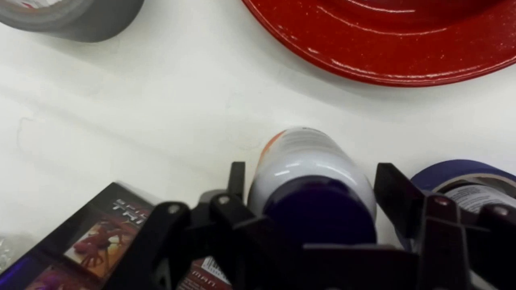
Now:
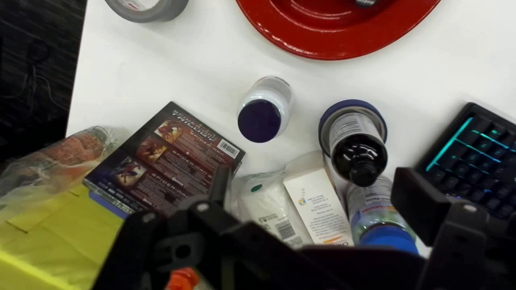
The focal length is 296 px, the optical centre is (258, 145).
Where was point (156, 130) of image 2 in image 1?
[70, 250]
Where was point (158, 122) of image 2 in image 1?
[80, 229]
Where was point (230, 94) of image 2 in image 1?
[224, 163]
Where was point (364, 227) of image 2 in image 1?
out of view
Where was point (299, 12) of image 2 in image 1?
[351, 4]
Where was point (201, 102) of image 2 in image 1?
[170, 181]
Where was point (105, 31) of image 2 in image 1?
out of view
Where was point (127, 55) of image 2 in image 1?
[32, 104]
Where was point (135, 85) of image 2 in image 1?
[47, 158]
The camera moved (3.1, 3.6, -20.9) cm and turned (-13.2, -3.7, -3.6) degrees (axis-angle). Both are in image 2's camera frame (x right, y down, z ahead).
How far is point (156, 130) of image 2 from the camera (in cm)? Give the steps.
Match in image 1: (70, 250)
Lens distortion: small
Without the rotation = (70, 250) rotated by (13.2, 3.7, 3.6) degrees = (100, 165)
Parallax in x = 100 - 156 = -56 px
Pixels from centre = 100 - 258 = -158 px
Depth = (focal length × move right - pixels from centre × move ahead) / parallax = (296 × 3.1 - (-158) × (-20.9)) / (-56) = (917.6 - 3302.2) / (-56) = -2384.6 / (-56) = 42.6 cm
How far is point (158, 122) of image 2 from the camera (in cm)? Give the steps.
Match in image 1: (80, 229)
Lens distortion: small
Without the rotation = (80, 229) rotated by (13.2, 3.7, 3.6) degrees = (108, 147)
Parallax in x = 108 - 158 = -50 px
Pixels from centre = 108 - 258 = -150 px
Depth = (focal length × move right - pixels from centre × move ahead) / parallax = (296 × 3.1 - (-150) × (-20.9)) / (-50) = (917.6 - 3135) / (-50) = -2217.4 / (-50) = 44.3 cm
